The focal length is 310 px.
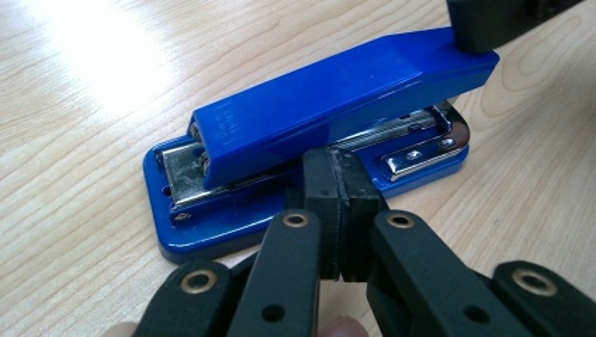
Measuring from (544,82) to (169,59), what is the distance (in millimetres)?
215

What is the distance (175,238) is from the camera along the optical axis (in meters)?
0.099

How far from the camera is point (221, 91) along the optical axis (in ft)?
0.500

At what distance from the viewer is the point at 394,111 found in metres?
0.103

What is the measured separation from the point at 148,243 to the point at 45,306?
3.3cm

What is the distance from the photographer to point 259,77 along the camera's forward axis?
0.160m

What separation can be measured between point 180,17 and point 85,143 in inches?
4.07

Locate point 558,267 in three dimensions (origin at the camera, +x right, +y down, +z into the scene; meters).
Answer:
(0.098, 0.037, 0.112)

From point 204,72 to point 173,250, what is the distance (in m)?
0.100

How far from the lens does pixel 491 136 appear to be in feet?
0.488

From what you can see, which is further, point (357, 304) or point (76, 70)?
point (76, 70)

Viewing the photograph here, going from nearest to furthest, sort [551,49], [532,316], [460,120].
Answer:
[532,316]
[460,120]
[551,49]

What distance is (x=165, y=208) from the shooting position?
0.342ft

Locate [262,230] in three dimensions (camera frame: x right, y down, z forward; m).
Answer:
(-0.012, 0.022, 0.104)

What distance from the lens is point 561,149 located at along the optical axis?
0.483 ft

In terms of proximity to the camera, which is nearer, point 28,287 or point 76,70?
point 28,287

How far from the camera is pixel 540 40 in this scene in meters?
0.202

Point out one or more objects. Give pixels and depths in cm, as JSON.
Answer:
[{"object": "stapler", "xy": [338, 106], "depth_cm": 9.1}]
